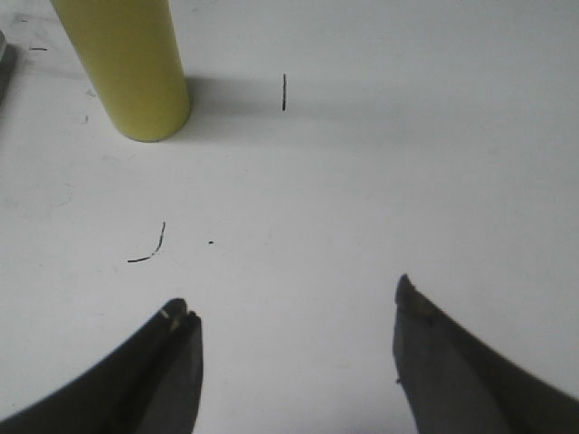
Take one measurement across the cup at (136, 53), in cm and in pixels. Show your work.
Actual span ≈ 6.0 cm
Edge pixels: (90, 77), (174, 35)
Span in the image = √((174 − 90)² + (77 − 35)²) = 94 px
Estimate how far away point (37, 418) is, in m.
0.07
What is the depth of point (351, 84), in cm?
38.3
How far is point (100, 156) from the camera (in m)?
0.34
